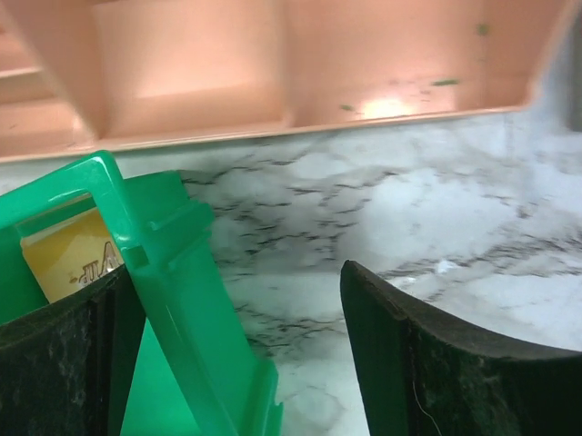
pixel (152, 292) distance from viewpoint: 122 mm
viewer distance to pixel (177, 302): 126 mm
depth to pixel (205, 405): 134 mm
pixel (111, 94) distance from lens: 165 mm
depth at pixel (538, 109): 178 mm
pixel (268, 411) z-depth: 173 mm
pixel (104, 41) observed depth: 162 mm
